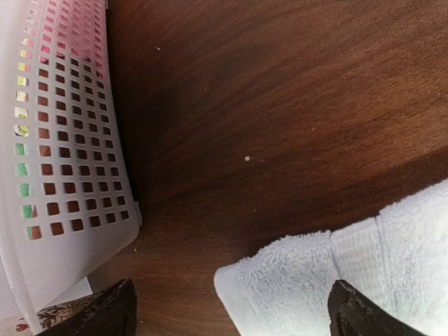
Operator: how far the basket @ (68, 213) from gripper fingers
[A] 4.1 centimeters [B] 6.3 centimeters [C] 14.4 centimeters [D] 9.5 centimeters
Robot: D
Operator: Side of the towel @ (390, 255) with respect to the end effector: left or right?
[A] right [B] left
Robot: A
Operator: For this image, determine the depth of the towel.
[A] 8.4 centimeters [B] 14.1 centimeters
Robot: A
